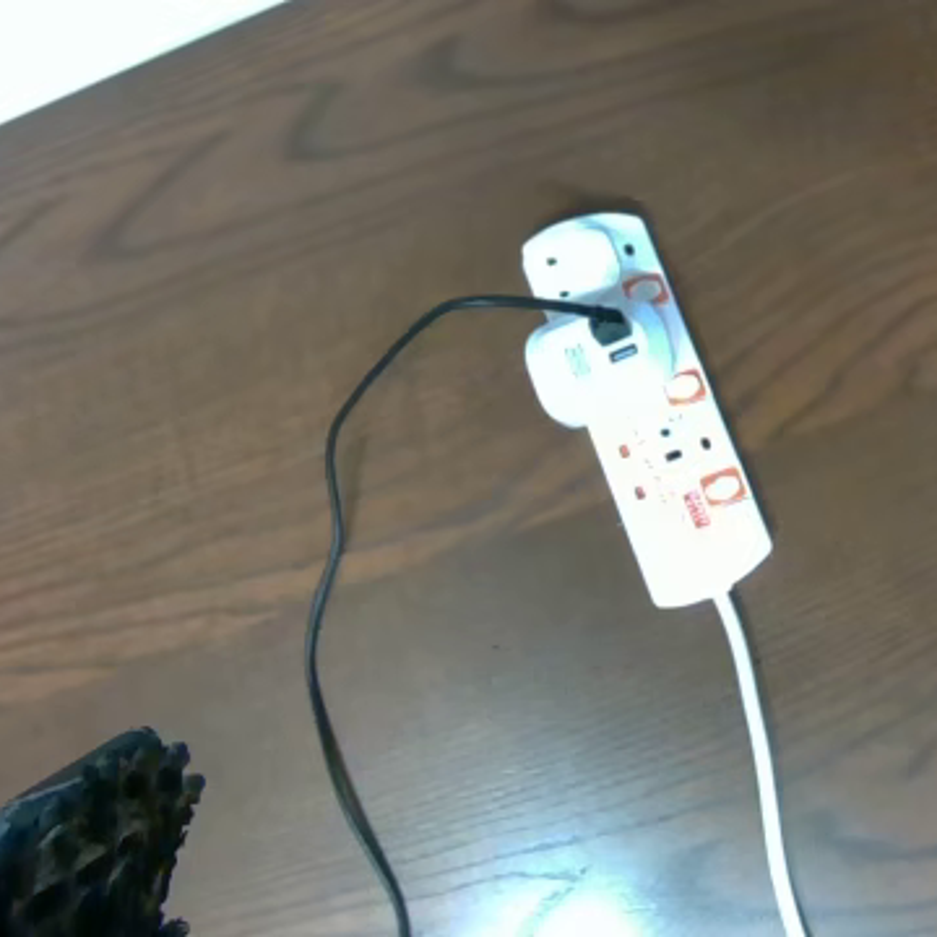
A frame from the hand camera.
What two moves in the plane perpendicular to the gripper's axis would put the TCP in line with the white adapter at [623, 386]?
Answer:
0.024 meters right, 0.062 meters down
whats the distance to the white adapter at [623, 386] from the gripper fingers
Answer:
0.315 meters
